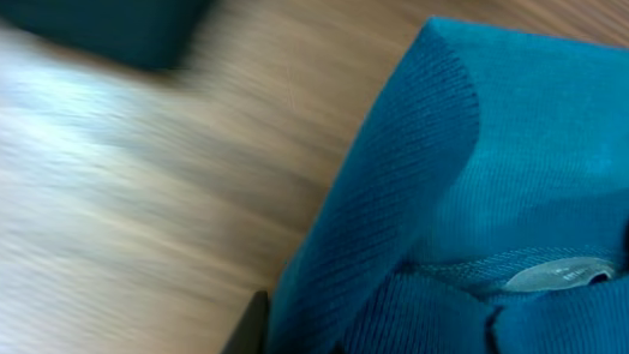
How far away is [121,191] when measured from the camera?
95 mm

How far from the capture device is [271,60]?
0.347ft

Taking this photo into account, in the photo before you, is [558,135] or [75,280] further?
[558,135]

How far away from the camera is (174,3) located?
0.09m

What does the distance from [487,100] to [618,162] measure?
0.153 ft

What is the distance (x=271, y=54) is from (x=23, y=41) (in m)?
0.06

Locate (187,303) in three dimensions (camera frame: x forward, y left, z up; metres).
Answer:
(0.099, 0.033, -0.032)

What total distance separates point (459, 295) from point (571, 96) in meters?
0.07

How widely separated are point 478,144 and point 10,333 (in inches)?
5.06

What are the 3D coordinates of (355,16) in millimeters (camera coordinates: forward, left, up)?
(112, -12, 46)

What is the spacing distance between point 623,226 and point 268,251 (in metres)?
0.11

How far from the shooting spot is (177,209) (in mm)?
98

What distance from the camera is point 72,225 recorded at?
92 mm

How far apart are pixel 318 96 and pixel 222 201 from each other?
0.128 feet

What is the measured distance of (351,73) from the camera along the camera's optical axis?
0.365ft

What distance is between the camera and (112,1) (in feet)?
0.30

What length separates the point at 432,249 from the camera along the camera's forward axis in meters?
0.11

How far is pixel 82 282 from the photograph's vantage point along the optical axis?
0.303ft

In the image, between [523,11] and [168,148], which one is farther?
[523,11]

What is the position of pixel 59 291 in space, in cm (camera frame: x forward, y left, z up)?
(9.1, 6.3, -2.8)
